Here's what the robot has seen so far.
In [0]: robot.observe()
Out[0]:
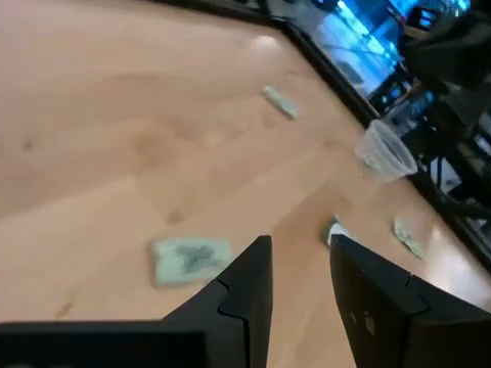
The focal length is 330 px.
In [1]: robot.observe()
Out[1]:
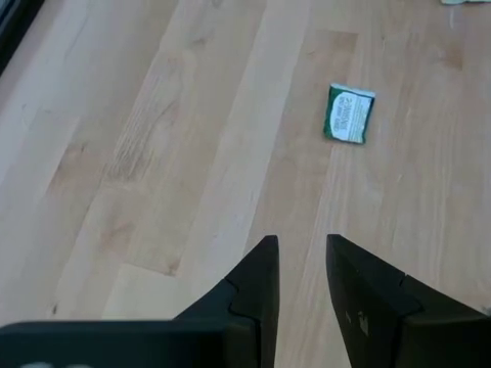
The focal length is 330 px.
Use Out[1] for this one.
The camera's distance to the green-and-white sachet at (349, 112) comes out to 10.7 inches.
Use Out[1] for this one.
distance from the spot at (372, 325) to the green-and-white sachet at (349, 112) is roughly 9.1 inches
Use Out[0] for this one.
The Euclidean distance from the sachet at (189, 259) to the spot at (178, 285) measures 0.8 inches.
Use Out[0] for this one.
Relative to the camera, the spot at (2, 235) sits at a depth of 6.8 inches.
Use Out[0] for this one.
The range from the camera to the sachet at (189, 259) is 9.0 inches.
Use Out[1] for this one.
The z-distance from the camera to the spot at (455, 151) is 9.7 inches.
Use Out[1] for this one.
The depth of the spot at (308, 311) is 9.0 inches.
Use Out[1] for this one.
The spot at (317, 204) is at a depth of 10.0 inches.
